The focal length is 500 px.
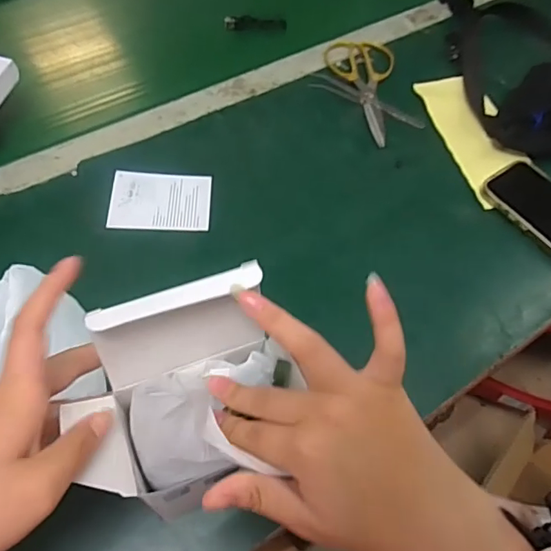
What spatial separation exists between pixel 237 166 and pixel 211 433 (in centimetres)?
34.3

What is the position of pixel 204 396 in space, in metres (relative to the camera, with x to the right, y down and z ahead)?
(-0.043, 0.071, 0.293)

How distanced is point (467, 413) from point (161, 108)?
2.883 feet

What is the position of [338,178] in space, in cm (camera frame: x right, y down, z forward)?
(6.4, -10.0, 51.8)

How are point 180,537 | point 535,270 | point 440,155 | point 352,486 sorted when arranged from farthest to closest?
point 440,155
point 535,270
point 180,537
point 352,486

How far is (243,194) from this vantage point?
499mm

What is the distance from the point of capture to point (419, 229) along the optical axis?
0.51 metres

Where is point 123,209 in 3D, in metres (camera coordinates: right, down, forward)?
(-0.151, -0.065, 0.487)

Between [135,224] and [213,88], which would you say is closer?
[135,224]

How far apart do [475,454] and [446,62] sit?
784mm

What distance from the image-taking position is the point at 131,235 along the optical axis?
18.72 inches

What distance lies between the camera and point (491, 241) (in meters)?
0.51

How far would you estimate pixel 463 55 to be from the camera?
2.163ft

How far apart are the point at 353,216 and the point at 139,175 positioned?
0.727ft

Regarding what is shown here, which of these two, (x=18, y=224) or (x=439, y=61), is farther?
(x=439, y=61)

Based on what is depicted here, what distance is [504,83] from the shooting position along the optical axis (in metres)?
0.64

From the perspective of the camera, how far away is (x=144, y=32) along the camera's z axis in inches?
38.49

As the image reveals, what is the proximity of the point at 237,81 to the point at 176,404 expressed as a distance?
0.48 m

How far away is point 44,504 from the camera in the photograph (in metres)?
0.20

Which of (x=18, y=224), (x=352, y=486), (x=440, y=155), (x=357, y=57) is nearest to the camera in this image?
(x=352, y=486)

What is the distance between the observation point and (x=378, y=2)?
1194 mm

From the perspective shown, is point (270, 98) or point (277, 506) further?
point (270, 98)
